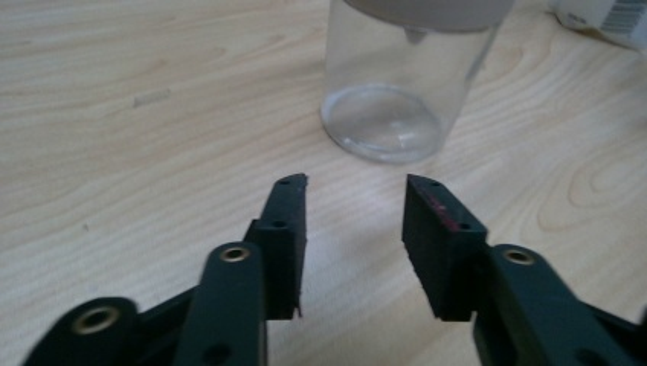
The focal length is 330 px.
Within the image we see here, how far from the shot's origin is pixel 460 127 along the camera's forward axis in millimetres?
211

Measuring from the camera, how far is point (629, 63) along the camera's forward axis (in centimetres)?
29.0

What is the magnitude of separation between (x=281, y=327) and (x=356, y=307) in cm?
3.0

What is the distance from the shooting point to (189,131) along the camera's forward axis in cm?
18.7

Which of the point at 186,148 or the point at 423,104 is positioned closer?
the point at 423,104

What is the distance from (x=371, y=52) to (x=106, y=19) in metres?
0.236

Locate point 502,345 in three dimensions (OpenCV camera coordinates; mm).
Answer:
(34, 31, 63)

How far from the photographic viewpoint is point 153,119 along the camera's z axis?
0.626 ft

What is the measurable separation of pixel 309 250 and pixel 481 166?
11.3cm

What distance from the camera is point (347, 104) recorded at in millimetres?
168

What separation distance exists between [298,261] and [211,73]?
18.6 cm

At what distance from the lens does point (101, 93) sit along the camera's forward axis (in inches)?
7.90

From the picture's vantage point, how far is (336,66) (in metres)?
0.160

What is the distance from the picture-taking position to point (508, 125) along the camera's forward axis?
21.6 cm

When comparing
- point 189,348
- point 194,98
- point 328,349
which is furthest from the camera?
point 194,98

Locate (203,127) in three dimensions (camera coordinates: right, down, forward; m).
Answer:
(-0.069, -0.032, 0.190)

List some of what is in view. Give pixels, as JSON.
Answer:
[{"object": "clear glass jar", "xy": [408, 77]}]
